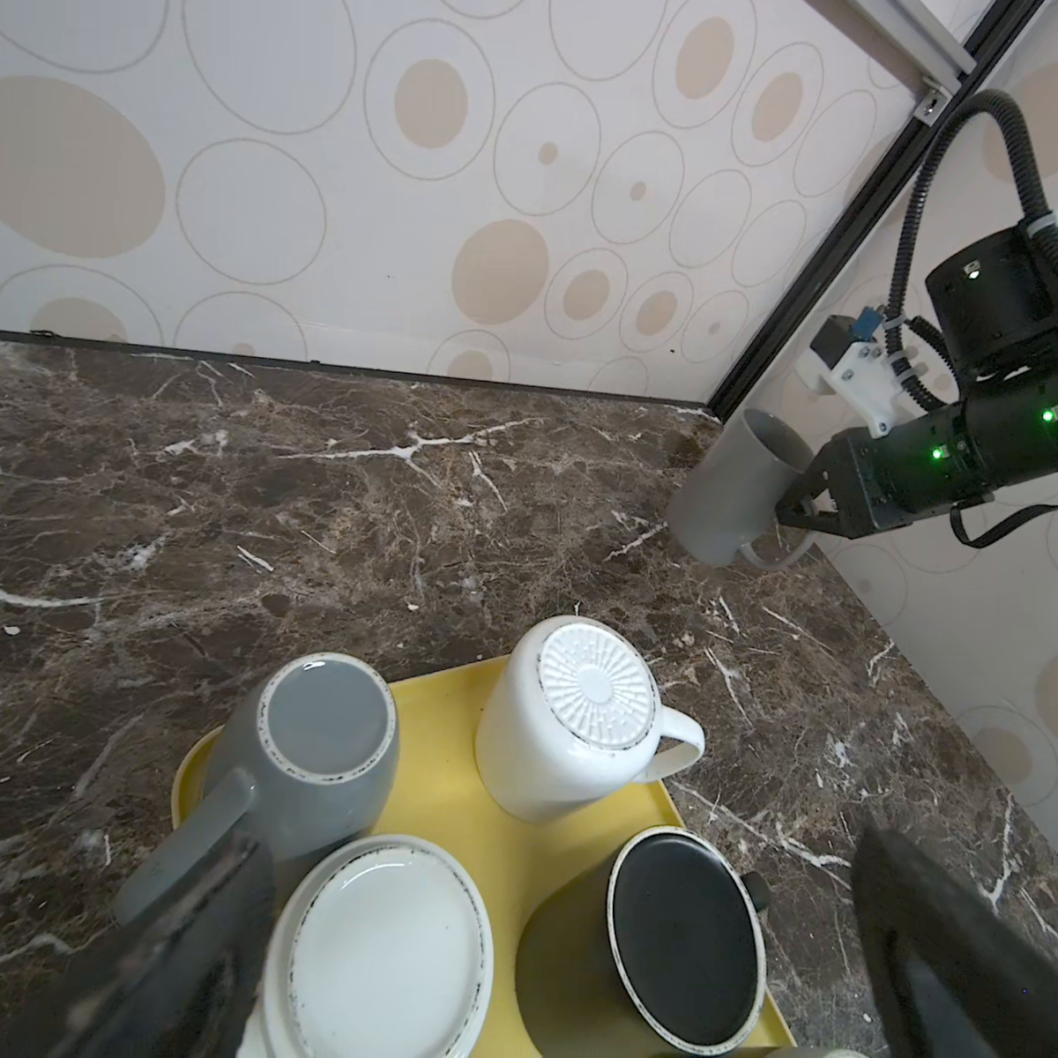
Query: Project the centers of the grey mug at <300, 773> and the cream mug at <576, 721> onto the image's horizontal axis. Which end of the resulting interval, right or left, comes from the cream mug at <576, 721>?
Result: Right
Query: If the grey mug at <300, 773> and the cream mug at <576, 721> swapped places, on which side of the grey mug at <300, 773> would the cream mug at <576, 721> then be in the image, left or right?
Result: Left
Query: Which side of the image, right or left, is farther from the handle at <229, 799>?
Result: Right
